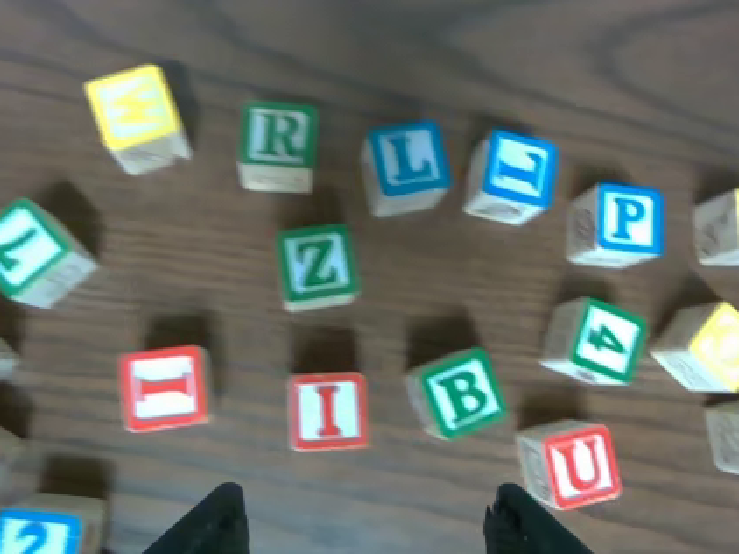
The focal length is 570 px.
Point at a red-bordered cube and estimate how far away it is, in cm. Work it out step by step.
Location: (330, 428)
Opposite edges: (289, 413), (366, 410)
Apparent span = sqrt((366 - 289)^2 + (413 - 410)^2) = 77 px
Actual span: about 3.1 cm
Distance = focal length * actual span / apparent span = 570 * 3.1 / 77 = 22.9 cm
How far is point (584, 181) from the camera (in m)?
0.28
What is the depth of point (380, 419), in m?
0.26
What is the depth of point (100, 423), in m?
0.24
